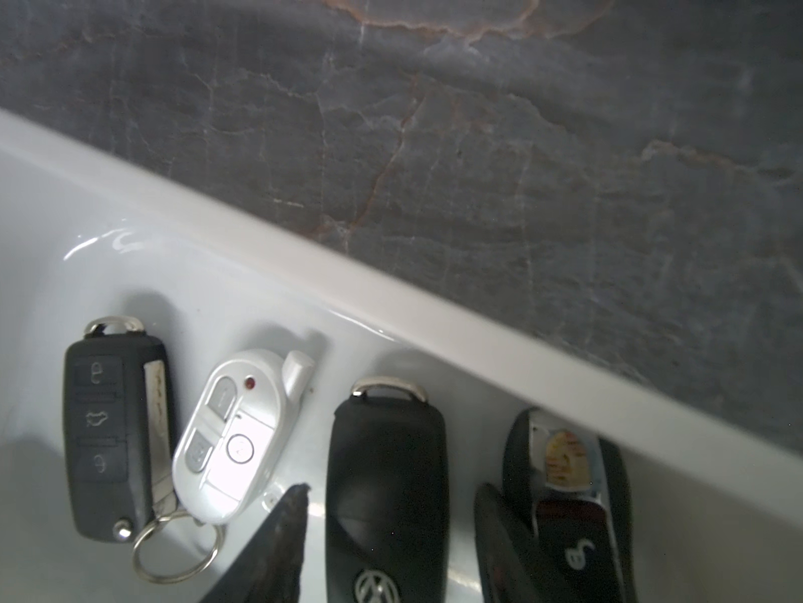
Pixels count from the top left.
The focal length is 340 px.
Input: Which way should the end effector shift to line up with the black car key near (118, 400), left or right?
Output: left
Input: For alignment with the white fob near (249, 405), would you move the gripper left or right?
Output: left
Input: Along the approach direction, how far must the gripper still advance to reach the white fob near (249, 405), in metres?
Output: 0.017
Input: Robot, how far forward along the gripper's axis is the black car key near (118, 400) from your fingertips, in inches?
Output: 0.8
